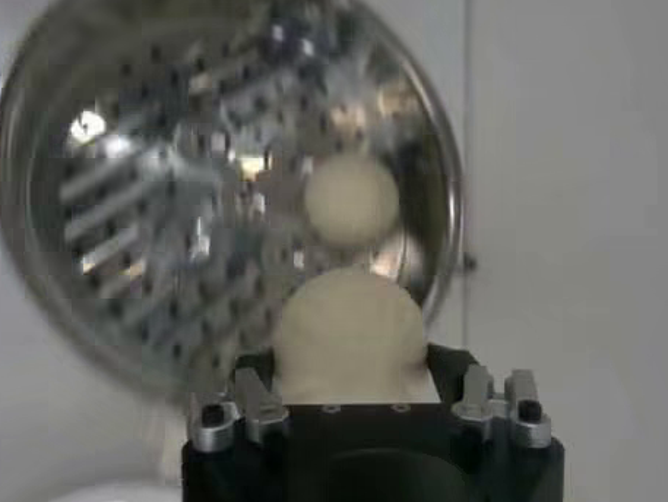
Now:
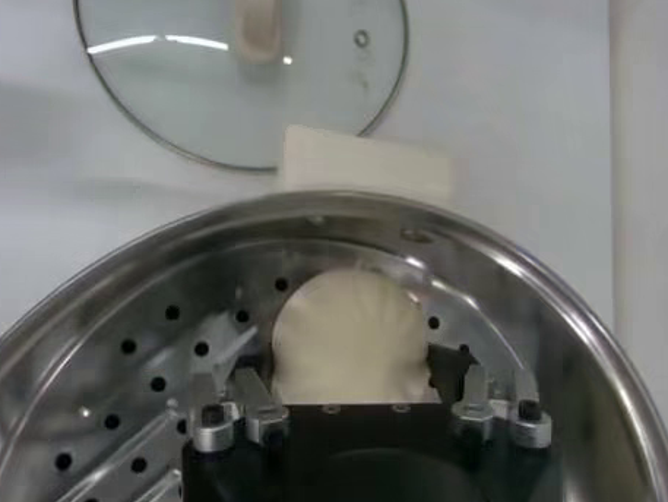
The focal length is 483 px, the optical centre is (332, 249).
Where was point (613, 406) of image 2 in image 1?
[422, 111]
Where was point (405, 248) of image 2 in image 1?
[305, 26]
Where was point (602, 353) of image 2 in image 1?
[415, 77]
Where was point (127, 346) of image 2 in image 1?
[127, 65]
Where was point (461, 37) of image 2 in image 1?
out of view
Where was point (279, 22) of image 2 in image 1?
out of view
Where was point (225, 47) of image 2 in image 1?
out of view
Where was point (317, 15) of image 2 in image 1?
out of view
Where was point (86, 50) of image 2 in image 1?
out of view
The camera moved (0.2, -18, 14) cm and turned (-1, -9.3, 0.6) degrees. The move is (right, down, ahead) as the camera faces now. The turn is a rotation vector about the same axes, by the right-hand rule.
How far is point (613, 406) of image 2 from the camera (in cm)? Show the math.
In image 1: (422, 111)
Lens distortion: small
Without the rotation = (422, 111) rotated by (1, 9.3, -0.6) degrees = (506, 94)
Disparity in y = 94 - 406 = -312 px
Pixels from centre = 94 - 249 = -155 px
Depth = (focal length · move down - pixels from centre · move ahead) / disparity = (483 · (-18) - (-155) · 14) / (-312) = (-8694 - (-2170)) / (-312) = -6524 / (-312) = 20.9 cm
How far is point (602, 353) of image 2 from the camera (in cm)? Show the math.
In image 1: (415, 77)
Lens distortion: small
Without the rotation = (415, 77) rotated by (1, 9.3, -0.6) degrees = (498, 59)
Disparity in y = 59 - 353 = -294 px
Pixels from centre = 59 - 249 = -190 px
Depth = (focal length · move down - pixels from centre · move ahead) / disparity = (483 · (-18) - (-190) · 14) / (-294) = (-8694 - (-2660)) / (-294) = -6034 / (-294) = 20.5 cm
